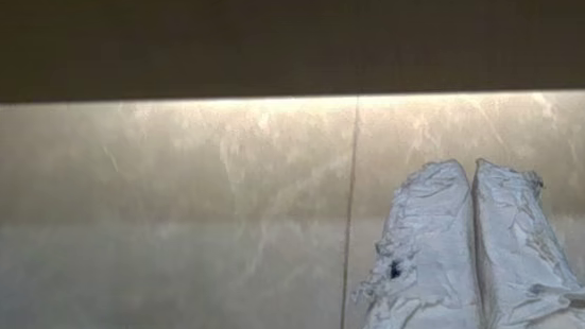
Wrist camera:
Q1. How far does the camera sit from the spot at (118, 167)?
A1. 107.7 centimetres

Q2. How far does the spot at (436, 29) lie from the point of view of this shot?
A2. 66.2 centimetres

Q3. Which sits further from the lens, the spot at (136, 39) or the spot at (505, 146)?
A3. the spot at (505, 146)

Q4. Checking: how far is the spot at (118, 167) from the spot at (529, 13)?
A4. 67.1 centimetres

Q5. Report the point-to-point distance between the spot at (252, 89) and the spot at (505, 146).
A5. 37.2 centimetres

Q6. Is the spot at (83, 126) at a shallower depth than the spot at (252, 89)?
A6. no

